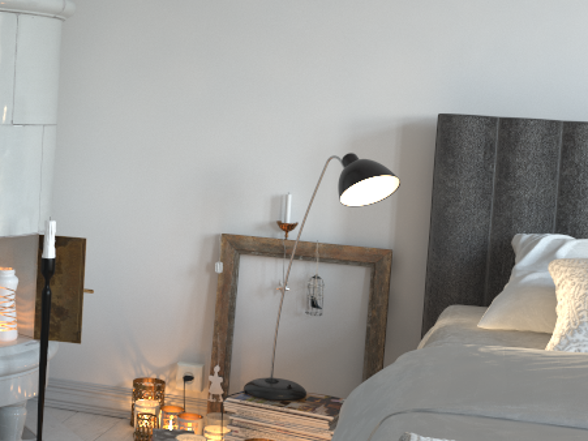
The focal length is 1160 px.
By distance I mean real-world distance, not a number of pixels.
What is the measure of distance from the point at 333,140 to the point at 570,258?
0.96 m

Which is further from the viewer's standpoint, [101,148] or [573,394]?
[101,148]

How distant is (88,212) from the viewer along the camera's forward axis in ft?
12.3

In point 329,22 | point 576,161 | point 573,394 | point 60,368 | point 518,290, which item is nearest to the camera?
point 573,394

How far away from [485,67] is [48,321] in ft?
4.81

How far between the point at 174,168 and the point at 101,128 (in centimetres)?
28

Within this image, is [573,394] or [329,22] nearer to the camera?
[573,394]

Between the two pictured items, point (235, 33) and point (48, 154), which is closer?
point (48, 154)

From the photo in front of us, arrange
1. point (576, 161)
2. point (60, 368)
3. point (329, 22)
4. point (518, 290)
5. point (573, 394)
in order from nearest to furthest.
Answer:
point (573, 394) → point (518, 290) → point (576, 161) → point (329, 22) → point (60, 368)

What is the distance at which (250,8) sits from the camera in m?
3.57

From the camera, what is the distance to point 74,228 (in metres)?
3.76

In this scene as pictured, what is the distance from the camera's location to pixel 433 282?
11.1ft

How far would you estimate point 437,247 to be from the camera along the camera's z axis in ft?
11.0

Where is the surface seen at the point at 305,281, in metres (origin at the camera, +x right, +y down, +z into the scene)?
(0.03, 0.19, 3.62)

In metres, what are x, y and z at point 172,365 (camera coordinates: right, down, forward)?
(-0.39, 0.47, 3.73)

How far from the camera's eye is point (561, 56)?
134 inches

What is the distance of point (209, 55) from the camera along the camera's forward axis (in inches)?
142

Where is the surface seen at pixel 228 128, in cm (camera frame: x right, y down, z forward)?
(-20, -29, 362)

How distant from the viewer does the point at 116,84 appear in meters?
3.69

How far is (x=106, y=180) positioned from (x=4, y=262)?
1.56 ft

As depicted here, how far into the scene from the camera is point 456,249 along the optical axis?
3.35 metres

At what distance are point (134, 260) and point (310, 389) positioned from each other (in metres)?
0.69

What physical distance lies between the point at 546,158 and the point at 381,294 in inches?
25.0
